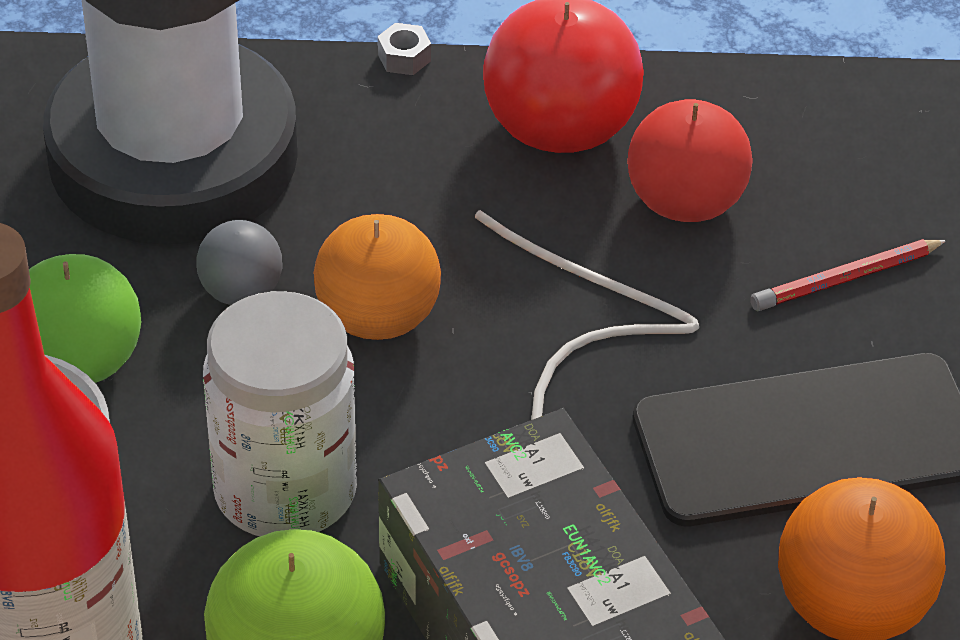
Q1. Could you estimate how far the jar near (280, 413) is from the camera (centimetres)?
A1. 117 cm.

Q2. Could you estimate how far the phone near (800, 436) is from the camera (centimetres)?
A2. I'd estimate 127 cm.

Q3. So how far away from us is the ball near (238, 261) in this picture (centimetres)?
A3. About 130 cm.

